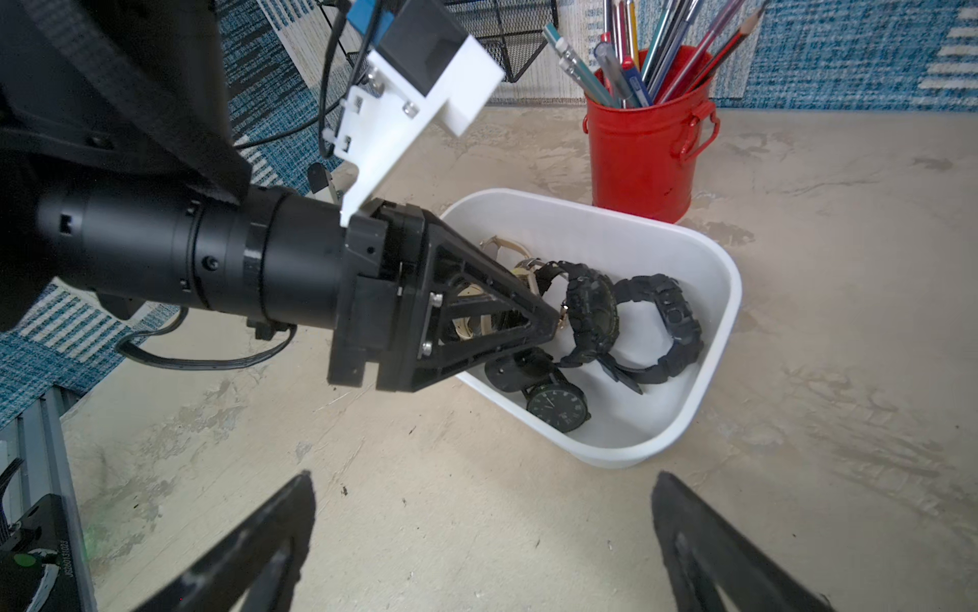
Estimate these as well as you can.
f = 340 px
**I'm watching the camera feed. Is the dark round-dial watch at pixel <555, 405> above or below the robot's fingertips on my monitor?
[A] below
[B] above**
[B] above

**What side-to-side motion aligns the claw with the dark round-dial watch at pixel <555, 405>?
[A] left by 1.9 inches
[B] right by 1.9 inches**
[B] right by 1.9 inches

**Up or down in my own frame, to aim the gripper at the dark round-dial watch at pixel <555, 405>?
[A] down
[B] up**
[A] down

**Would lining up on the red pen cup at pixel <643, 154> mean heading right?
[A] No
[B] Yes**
[B] Yes

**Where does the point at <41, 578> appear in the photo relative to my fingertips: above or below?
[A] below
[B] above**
[A] below

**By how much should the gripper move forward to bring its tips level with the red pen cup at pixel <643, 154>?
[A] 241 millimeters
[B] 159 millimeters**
[A] 241 millimeters

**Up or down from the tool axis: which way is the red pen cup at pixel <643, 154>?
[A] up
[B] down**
[A] up

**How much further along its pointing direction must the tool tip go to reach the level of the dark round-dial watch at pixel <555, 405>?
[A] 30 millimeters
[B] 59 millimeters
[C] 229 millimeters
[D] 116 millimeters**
[D] 116 millimeters

